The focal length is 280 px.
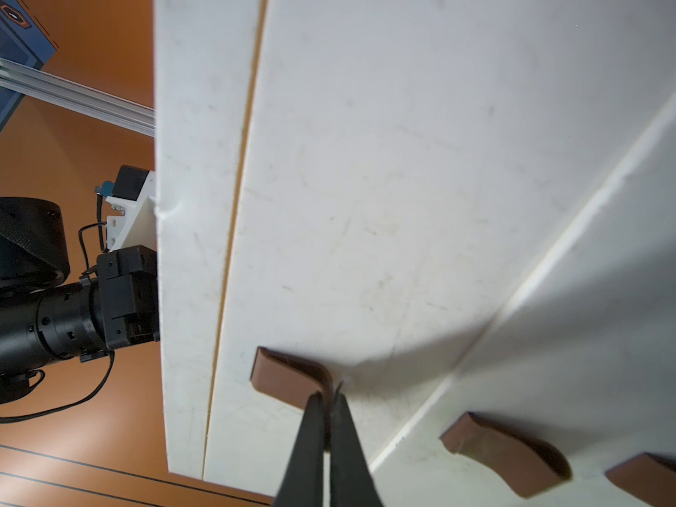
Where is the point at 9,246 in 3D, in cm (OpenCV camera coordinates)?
(-25.3, -0.5, 20.7)

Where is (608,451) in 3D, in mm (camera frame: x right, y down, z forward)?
(96, 65, 106)

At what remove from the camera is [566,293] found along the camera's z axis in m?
0.070

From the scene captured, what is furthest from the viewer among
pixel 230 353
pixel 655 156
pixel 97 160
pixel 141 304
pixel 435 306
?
pixel 97 160

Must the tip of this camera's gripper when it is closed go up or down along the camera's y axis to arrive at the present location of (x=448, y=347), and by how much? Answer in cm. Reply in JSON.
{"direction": "up", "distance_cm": 2.3}

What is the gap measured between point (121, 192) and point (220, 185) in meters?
0.247

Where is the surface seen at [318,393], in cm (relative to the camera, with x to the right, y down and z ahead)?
(-0.7, 4.3, 9.3)

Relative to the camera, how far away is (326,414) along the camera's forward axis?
0.090 metres

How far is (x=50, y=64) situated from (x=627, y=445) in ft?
3.075

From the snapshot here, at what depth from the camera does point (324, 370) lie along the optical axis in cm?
10.0

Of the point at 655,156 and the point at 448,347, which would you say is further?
the point at 448,347

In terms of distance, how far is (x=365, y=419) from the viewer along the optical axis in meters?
0.114

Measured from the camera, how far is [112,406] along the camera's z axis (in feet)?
1.685

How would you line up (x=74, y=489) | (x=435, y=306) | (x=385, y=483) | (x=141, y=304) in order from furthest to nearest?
(x=74, y=489) > (x=141, y=304) > (x=385, y=483) > (x=435, y=306)

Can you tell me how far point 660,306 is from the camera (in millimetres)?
70

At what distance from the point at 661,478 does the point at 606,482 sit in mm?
17

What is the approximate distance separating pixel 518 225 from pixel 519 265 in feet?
0.035

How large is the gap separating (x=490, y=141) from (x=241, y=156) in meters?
0.050

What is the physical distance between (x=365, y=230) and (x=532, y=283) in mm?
42

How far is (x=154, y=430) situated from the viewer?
52.1 cm

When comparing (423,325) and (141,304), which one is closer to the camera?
(423,325)

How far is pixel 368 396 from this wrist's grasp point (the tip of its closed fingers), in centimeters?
1.8

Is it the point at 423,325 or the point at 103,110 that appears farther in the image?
the point at 103,110

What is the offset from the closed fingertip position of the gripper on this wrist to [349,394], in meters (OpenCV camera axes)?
(0.007, 0.000, 0.011)

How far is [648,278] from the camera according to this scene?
6.5 centimetres

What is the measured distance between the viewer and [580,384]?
0.290 feet

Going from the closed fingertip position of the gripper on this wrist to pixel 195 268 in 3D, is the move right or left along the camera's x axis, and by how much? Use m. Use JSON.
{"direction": "left", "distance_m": 0.038}
